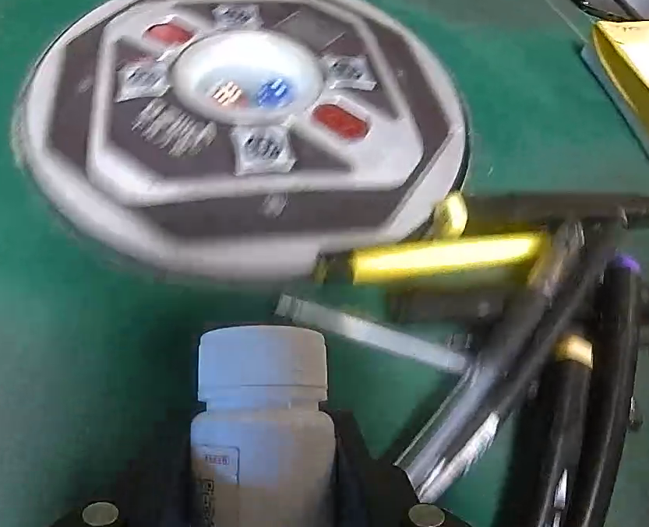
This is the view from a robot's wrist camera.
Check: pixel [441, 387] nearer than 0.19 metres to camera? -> Yes
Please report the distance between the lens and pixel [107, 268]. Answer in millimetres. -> Around 137 millimetres
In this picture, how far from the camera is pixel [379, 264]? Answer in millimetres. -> Around 150 millimetres
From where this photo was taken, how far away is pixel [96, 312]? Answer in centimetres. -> Around 13.0 centimetres
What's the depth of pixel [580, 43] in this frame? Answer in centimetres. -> Around 29.1 centimetres
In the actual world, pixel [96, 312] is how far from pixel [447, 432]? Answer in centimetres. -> Around 10.7 centimetres
